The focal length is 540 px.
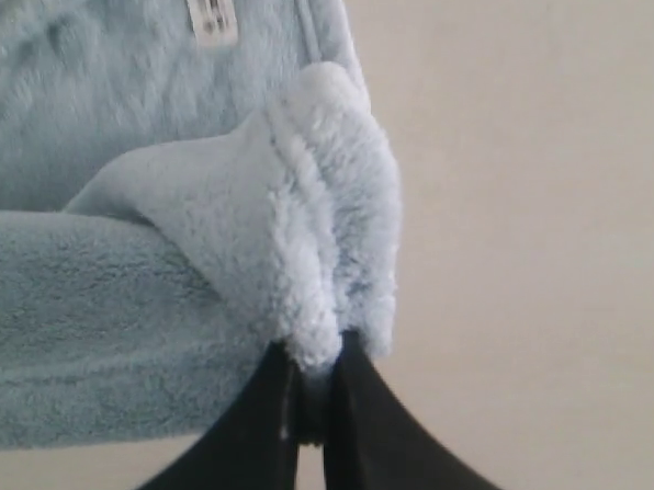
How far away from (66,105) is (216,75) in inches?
2.55

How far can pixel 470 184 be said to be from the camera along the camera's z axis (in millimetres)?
246

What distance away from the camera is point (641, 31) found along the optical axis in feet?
0.833

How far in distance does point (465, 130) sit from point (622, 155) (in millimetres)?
72

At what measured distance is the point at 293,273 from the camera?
0.115 metres

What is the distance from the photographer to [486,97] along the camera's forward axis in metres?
0.248

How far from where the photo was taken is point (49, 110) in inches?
8.95

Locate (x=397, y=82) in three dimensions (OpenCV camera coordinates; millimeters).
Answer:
(32, -74, 247)

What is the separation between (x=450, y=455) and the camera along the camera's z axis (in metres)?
0.074

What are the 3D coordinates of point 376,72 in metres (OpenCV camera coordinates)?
(0.023, -0.079, 0.247)

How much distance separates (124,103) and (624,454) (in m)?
0.268

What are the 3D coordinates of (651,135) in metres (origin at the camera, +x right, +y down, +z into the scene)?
(0.148, -0.050, 0.251)

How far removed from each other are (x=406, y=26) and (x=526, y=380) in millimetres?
169

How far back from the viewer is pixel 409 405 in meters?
0.243

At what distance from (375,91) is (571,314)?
0.133 metres

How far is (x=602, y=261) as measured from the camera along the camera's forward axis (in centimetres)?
24.8

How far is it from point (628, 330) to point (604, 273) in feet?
0.090

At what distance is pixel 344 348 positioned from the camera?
0.107m
